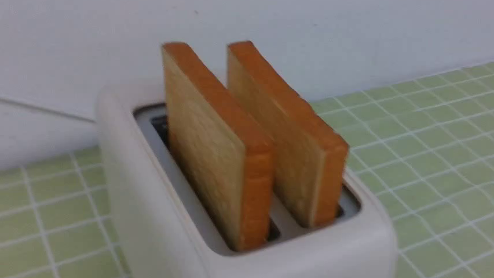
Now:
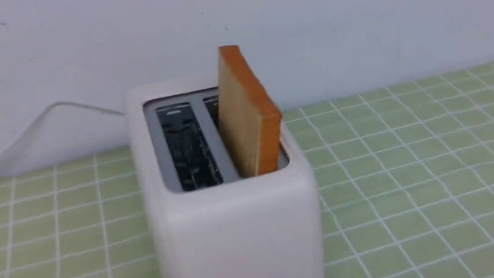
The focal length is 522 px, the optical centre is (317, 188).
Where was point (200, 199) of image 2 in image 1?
[261, 263]
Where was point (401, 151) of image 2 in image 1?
[401, 168]
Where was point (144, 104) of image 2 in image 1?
[135, 111]
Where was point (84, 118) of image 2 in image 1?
[8, 123]
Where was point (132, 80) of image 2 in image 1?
[77, 75]
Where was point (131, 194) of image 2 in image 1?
[81, 224]
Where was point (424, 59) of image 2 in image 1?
[406, 64]
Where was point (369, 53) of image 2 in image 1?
[354, 54]
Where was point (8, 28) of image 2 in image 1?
out of view
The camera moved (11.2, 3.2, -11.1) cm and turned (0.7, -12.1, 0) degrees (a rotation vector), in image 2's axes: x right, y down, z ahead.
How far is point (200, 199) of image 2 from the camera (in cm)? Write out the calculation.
In image 1: (261, 263)
Lens distortion: small
Without the rotation = (261, 263) rotated by (-0.7, 12.1, 0) degrees = (372, 270)
Disparity in x = 372 - 200 = 172 px
Pixels from centre = 372 - 317 = 55 px
Depth = (focal length · move right - pixels from centre · move ahead) / disparity = (522 · 11.2 - 55 · (-11.1)) / 172 = (5846.4 - (-610.5)) / 172 = 6456.9 / 172 = 37.5 cm
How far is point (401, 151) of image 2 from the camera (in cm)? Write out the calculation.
In image 1: (401, 168)
Lens distortion: small
Without the rotation = (401, 168) rotated by (-0.7, 12.1, 0) degrees = (520, 173)
Disparity in x = 520 - 401 = 119 px
Pixels from centre = 520 - 317 = 203 px
Depth = (focal length · move right - pixels from centre · move ahead) / disparity = (522 · 11.2 - 203 · (-11.1)) / 119 = (5846.4 - (-2253.3)) / 119 = 8099.7 / 119 = 68.1 cm
